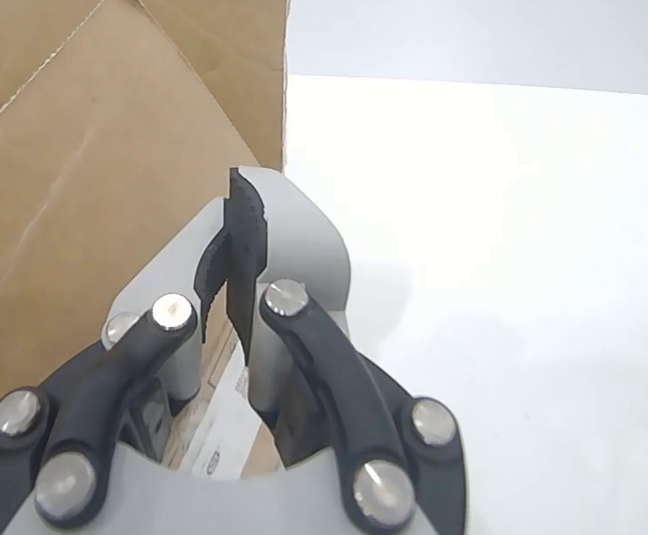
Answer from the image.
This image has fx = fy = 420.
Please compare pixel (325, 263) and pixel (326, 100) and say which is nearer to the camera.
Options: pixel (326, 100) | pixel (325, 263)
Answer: pixel (325, 263)
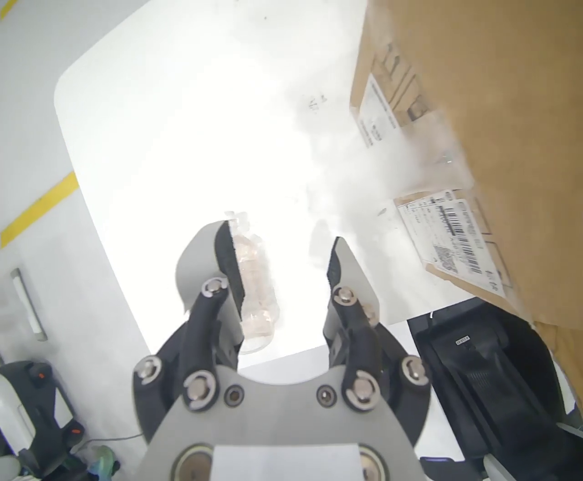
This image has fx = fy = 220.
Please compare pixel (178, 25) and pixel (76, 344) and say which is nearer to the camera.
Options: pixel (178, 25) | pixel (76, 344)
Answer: pixel (178, 25)
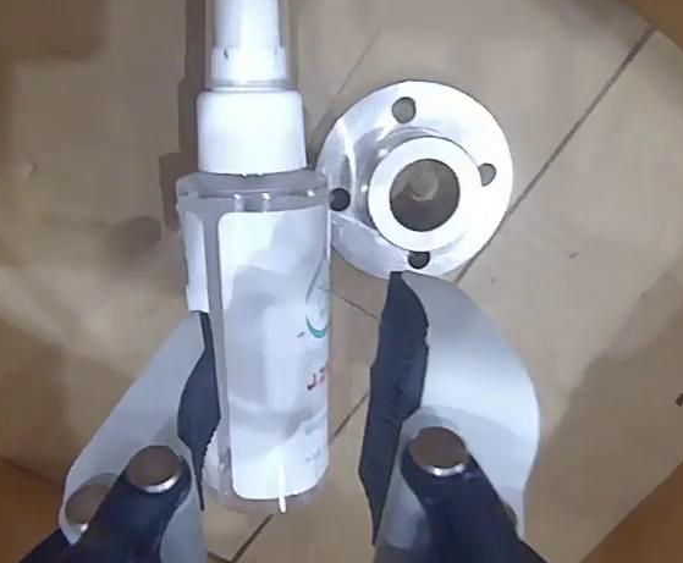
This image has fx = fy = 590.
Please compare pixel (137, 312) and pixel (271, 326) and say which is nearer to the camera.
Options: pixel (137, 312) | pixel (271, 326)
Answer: pixel (271, 326)
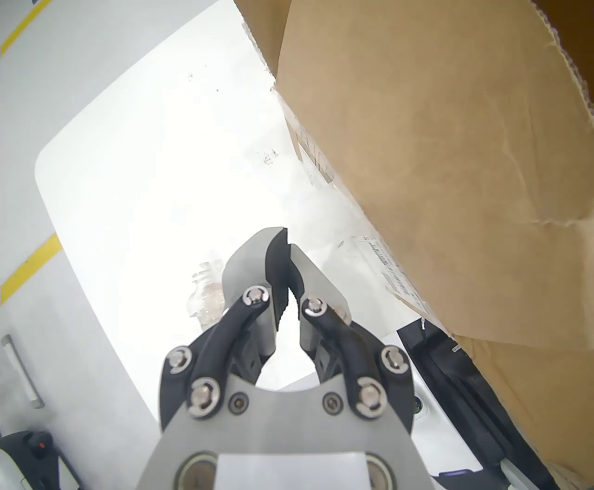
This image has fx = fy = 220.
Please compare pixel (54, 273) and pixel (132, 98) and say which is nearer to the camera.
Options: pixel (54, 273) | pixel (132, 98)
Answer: pixel (132, 98)
